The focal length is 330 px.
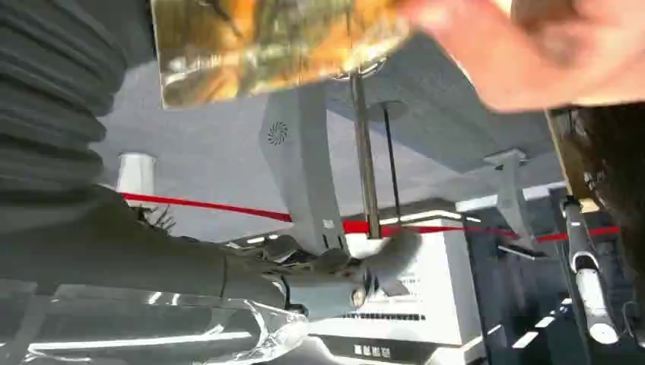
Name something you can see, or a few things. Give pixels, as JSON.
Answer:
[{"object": "card", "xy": [281, 45]}]

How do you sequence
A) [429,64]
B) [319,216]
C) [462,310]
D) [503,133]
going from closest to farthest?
[319,216] < [429,64] < [503,133] < [462,310]

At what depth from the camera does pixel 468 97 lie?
2.168m

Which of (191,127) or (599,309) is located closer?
(599,309)

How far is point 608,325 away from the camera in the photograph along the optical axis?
4.429 ft

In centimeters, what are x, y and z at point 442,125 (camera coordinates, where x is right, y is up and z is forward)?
(92.8, 46.1, 256.4)

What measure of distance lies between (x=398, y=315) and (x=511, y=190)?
114.07 inches

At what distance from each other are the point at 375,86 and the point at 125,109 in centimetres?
147.1

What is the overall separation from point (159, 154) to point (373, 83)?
1.752 meters

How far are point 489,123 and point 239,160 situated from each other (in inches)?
81.50

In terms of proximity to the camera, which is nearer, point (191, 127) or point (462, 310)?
point (191, 127)

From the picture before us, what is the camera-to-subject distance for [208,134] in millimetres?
2312

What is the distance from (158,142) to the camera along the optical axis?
2367 millimetres

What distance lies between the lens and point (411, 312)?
200.91 inches

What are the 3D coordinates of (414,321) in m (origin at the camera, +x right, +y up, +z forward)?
(1.410, -2.105, 5.049)

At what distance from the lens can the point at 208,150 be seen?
2.578 m

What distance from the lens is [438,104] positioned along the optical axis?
7.286 ft

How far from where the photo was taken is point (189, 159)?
2722mm
